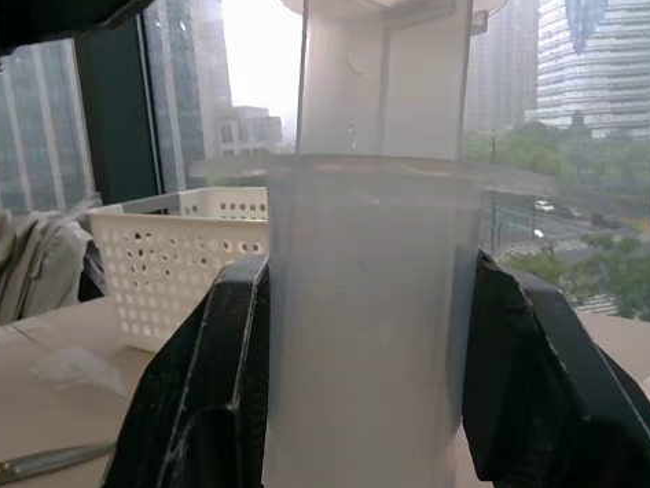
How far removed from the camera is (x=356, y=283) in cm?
8.1

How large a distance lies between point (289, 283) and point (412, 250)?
20 mm

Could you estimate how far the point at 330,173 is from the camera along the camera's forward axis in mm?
81

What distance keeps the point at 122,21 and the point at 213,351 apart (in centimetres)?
12.2

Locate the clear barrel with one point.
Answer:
[368,333]

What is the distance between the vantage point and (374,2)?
0.084 meters

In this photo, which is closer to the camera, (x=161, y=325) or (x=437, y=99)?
(x=437, y=99)

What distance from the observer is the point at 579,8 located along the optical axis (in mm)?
776

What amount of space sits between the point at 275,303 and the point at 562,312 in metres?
0.042

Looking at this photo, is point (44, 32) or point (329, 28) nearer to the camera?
point (329, 28)

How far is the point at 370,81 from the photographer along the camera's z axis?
0.086 metres

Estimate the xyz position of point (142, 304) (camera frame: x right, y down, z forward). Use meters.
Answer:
(-0.151, 0.050, 0.442)

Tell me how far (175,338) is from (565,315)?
51 millimetres

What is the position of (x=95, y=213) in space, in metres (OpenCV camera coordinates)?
(-0.185, -0.024, 0.429)

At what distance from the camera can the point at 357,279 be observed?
0.081 meters

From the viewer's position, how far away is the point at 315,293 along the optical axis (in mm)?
83

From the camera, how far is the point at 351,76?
8.7 cm
